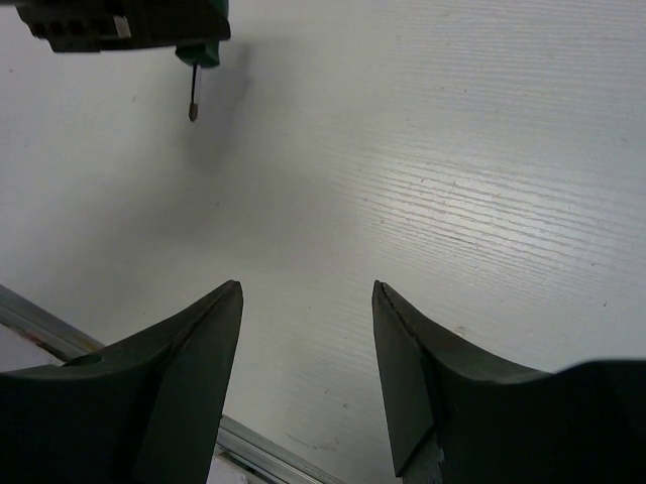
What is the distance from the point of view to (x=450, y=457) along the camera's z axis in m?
0.066

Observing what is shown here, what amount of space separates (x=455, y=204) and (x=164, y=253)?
8.47 inches

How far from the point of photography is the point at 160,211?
1.024ft

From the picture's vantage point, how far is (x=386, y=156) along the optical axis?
0.825ft

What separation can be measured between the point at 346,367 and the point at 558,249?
0.135m

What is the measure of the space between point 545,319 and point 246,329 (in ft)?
0.589

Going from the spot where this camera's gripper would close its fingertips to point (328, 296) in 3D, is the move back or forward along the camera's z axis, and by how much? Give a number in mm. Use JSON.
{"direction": "forward", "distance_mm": 100}

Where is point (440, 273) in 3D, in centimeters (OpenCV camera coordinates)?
(6.7, 1.5, 22.7)

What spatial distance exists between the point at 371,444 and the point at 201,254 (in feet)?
0.566

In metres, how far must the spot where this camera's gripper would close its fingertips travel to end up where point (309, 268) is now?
0.108

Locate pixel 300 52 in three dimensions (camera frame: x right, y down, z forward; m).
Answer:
(-0.017, -0.144, 0.289)

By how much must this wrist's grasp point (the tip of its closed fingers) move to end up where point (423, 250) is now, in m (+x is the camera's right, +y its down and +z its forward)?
(0.065, -0.015, 0.084)

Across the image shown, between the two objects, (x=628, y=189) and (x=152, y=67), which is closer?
(x=628, y=189)

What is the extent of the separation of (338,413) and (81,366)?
189 millimetres

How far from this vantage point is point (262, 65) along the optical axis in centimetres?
30.0

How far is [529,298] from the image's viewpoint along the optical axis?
0.209m

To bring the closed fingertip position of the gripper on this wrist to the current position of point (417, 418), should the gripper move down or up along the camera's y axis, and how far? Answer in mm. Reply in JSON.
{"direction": "down", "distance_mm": 18}

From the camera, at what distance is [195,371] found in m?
0.097

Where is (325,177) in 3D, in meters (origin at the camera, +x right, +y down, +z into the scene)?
(0.001, -0.047, 0.264)

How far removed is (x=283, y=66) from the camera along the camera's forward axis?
293mm

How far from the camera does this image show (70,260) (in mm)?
341

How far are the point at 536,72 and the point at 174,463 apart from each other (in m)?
0.258

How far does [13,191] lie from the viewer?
15.23 inches

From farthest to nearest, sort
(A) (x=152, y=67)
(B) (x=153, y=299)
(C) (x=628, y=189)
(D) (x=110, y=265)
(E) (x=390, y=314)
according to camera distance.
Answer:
(A) (x=152, y=67), (D) (x=110, y=265), (B) (x=153, y=299), (C) (x=628, y=189), (E) (x=390, y=314)

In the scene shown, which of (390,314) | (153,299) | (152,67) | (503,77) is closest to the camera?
(390,314)

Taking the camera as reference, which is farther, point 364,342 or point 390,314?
point 364,342
